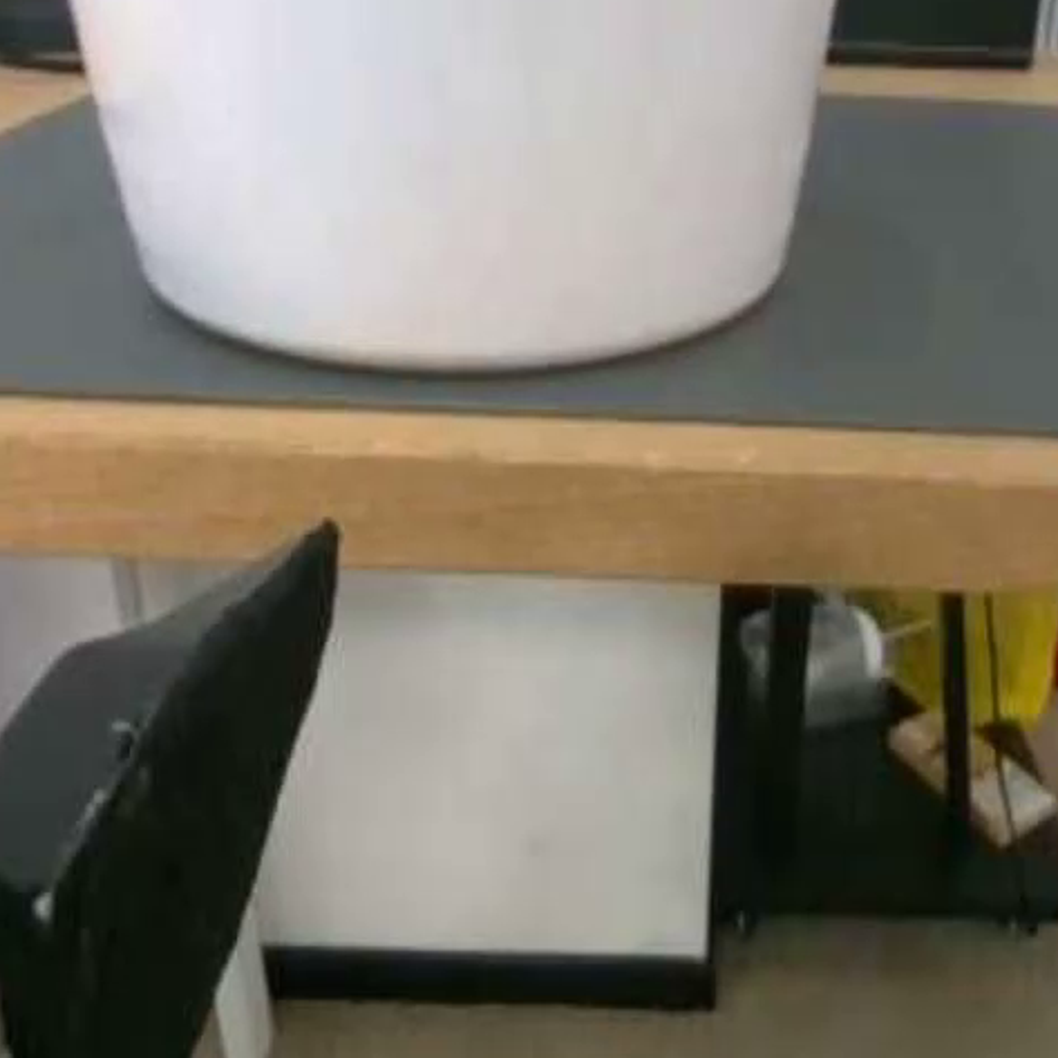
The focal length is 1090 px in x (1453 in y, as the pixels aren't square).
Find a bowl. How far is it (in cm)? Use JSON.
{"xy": [455, 74], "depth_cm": 23.7}
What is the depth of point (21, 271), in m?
0.33
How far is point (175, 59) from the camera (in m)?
0.25
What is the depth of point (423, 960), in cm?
119.4
